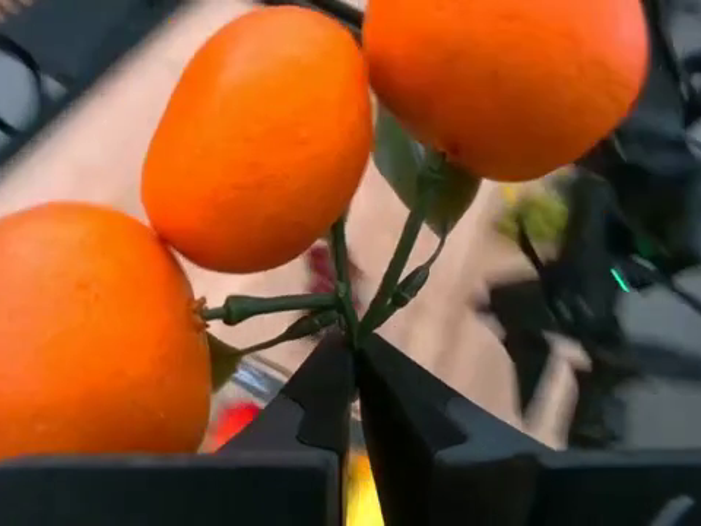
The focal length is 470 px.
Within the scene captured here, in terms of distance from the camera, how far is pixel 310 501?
0.036 meters

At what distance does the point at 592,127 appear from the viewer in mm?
87

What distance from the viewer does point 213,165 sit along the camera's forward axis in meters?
0.081

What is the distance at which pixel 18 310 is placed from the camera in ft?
0.232

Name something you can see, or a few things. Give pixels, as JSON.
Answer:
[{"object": "thin green stem", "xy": [346, 316]}]

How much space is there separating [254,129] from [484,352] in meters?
0.548

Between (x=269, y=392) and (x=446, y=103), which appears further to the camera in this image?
(x=269, y=392)

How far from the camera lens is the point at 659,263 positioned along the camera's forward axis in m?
0.341

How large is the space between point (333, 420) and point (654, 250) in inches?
13.35

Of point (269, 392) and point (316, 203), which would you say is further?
point (269, 392)

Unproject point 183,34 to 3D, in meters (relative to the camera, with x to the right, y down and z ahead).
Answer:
(-0.247, -0.337, 0.681)

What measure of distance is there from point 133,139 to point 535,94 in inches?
23.29

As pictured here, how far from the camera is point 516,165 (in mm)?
94

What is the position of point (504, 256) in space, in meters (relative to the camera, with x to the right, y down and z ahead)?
(0.208, -0.009, 0.661)

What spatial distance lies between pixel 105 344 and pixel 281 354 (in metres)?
0.442

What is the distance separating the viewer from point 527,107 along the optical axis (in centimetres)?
8.4

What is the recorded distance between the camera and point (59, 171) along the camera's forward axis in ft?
1.723

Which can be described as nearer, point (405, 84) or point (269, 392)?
point (405, 84)
